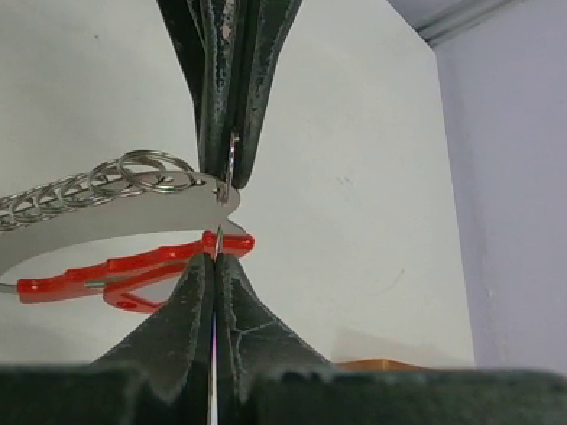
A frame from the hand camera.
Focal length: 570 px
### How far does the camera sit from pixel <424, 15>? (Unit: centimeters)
87.2 centimetres.

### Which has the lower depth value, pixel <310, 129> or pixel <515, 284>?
Pixel <310, 129>.

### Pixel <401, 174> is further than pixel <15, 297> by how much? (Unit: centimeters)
38.1 centimetres.

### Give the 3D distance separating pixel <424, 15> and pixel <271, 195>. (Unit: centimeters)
55.5 centimetres.

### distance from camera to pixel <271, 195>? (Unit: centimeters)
45.0 centimetres.

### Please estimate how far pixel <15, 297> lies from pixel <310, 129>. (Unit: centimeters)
32.4 centimetres.

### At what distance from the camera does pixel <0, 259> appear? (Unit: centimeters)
19.6 centimetres.

